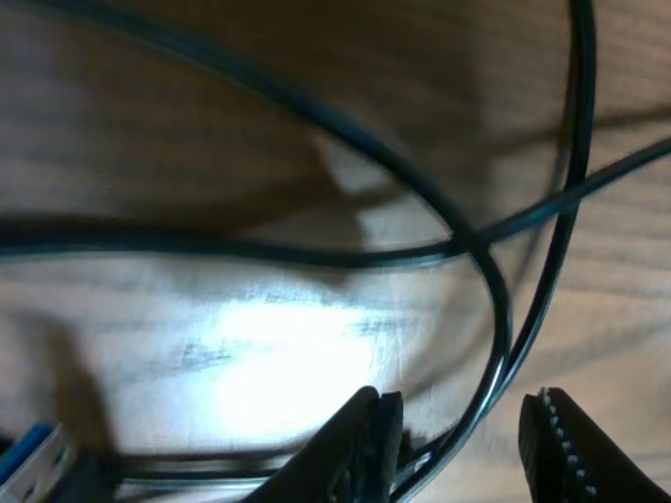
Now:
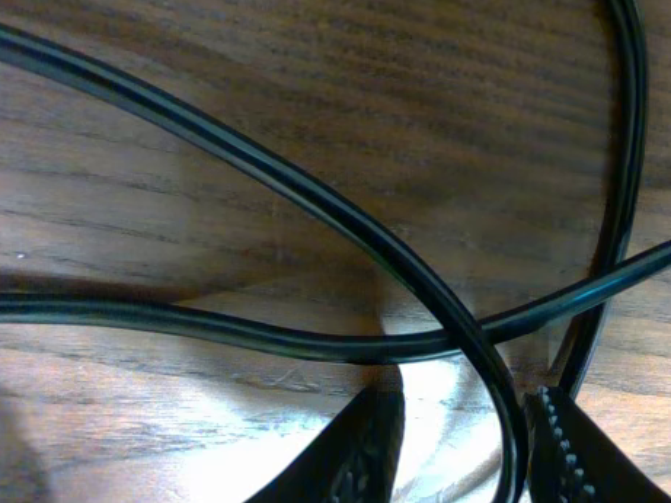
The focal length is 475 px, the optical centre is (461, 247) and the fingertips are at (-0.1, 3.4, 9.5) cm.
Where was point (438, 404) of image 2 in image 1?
[428, 308]
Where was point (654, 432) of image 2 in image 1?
[592, 322]
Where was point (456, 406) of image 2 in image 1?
[442, 308]
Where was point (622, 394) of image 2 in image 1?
[567, 292]
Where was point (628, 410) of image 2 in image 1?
[572, 305]
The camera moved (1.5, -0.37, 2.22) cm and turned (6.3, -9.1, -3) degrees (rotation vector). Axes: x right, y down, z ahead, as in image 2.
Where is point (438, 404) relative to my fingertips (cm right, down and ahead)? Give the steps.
In image 1: (428, 308)
Lens distortion: small
With the camera's turn undone = (428, 308) rotated by (-6.3, 9.1, 3) degrees = (499, 362)
Disparity in x = 499 − 438 = 61 px
Pixels from centre = 499 − 461 = 38 px
Depth = (focal length × move right − pixels from centre × move ahead) ÷ disparity = (475 × 1.5 − 38 × 2.22) ÷ 61 = (712.5 − 84.36) ÷ 61 = 628.14 ÷ 61 = 10.3 cm
Right of the camera = (x − centre x) × depth ÷ focal length = (438 − 461) × 10.3 ÷ 475 = -0.5 cm
Down from the camera = (y − centre y) × depth ÷ focal length = (404 − 247) × 10.3 ÷ 475 = 3.4 cm
Offset = (right, down, depth) − fingertips = (-0.5, 3.4, 10.3) − (-0.1, 3.4, 9.5) = (-0.4, 0.0, 0.8) cm
Between the fingers? maybe
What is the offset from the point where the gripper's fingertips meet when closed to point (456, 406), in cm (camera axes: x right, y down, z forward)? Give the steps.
In image 1: (442, 308)
Lens distortion: small
With the camera's turn undone = (442, 308) rotated by (-6.3, 9.1, 3) degrees = (513, 364)
Disparity in x = 513 − 456 = 57 px
Pixels from centre = 513 − 461 = 52 px
Depth = (focal length × move right − pixels from centre × move ahead) ÷ disparity = (475 × 1.5 − 52 × 2.22) ÷ 57 = (712.5 − 115.44) ÷ 57 = 597.06 ÷ 57 = 10.5 cm
Right of the camera = (x − centre x) × depth ÷ focal length = (456 − 461) × 10.5 ÷ 475 = -0.1 cm
Down from the camera = (y − centre y) × depth ÷ focal length = (406 − 247) × 10.5 ÷ 475 = 3.5 cm
Offset = (right, down, depth) − fingertips = (-0.1, 3.5, 10.5) − (-0.1, 3.4, 9.5) = (0.0, 0.1, 1.0) cm
Between the fingers? maybe
